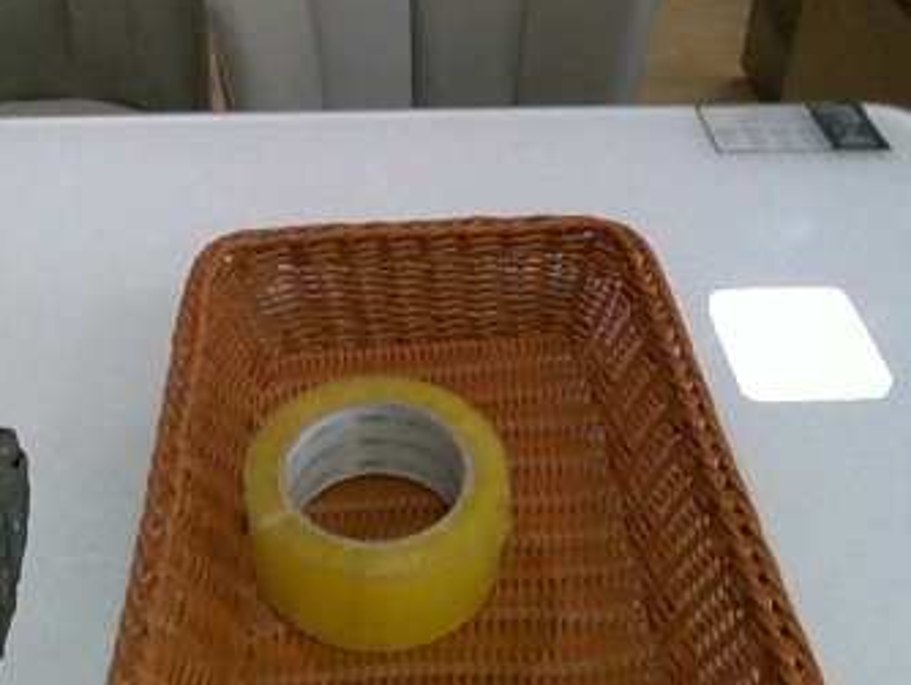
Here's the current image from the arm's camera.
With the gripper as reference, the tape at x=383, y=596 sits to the left.
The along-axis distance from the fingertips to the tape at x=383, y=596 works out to 0.213 meters.
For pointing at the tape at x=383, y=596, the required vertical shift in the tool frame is down.
